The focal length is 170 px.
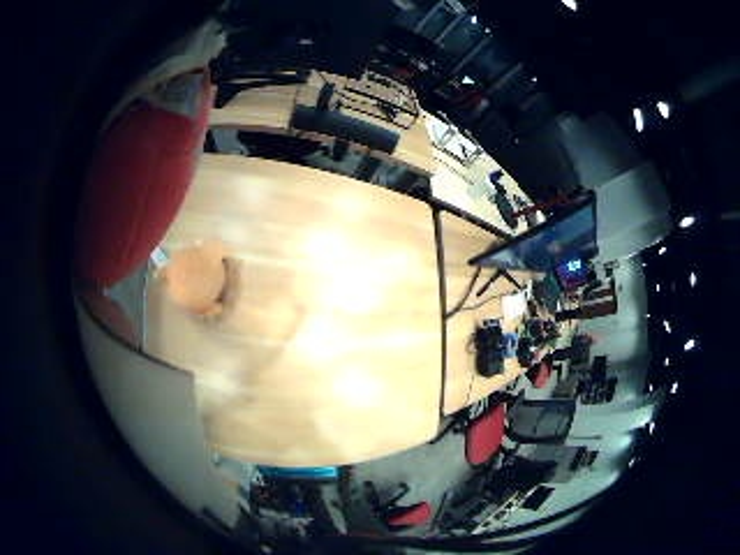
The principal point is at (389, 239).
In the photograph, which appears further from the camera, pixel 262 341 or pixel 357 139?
pixel 357 139

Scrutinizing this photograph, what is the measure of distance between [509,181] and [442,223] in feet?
3.894

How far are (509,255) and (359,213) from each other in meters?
0.451

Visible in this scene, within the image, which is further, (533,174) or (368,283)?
(533,174)

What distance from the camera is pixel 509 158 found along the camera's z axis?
233.1 centimetres

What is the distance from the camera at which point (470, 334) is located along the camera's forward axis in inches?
22.12

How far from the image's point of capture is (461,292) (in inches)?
23.46

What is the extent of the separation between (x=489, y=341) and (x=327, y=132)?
0.826 meters

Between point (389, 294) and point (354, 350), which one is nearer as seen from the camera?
point (354, 350)

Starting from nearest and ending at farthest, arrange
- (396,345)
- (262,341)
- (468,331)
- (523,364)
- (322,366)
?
1. (262,341)
2. (322,366)
3. (396,345)
4. (468,331)
5. (523,364)

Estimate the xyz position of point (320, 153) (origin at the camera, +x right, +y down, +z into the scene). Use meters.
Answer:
(-0.492, -0.761, 1.158)

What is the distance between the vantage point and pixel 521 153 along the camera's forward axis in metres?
2.191

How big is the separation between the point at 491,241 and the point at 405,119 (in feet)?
2.286

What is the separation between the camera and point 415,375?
0.384 m

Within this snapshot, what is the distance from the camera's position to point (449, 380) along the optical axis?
18.46 inches

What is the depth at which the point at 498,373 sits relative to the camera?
516 mm

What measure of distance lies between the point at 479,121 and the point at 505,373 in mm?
3019

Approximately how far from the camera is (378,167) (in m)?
0.931

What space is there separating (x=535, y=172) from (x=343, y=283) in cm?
369.9

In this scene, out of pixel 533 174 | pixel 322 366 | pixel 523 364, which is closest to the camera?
pixel 322 366

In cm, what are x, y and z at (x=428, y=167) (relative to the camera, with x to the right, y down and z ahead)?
(15.0, -29.5, 54.5)

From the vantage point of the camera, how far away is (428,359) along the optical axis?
413 mm

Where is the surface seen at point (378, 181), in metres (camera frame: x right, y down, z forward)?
(-0.057, -0.587, 1.346)
